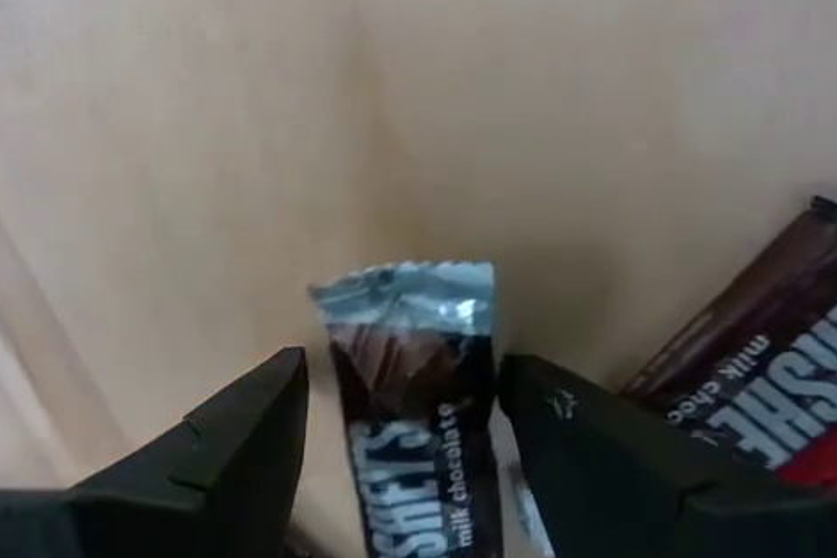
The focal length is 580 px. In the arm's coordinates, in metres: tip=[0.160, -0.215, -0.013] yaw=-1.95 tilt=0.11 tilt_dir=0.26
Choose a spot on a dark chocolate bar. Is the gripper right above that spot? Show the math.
Dark chocolate bar: at (414, 418)
Going straight down, the gripper lands at: (419, 378)
Error right in the picture ≈ -0.001 m
Error up in the picture ≈ -0.002 m
Picture right, in the arm's axes = (cos(yaw), sin(yaw)) = (cos(-1.95), sin(-1.95)) = (-0.370, -0.929)
Picture up, in the arm's axes = (-sin(yaw), cos(yaw)) = (0.929, -0.370)
Move = error right × picture right + error up × picture up = -0.001 × (-0.370, -0.929) + (-0.002) × (0.929, -0.370) = (-0.001, 0.002) m
New position = tip + move = (0.160, -0.215) + (-0.001, 0.002) = (0.159, -0.213) m
Distance to move = √((-0.001)² + 0.002²) = 0.002 m
Lined up (within 0.02 m)? 0.002 < 0.02, so yes
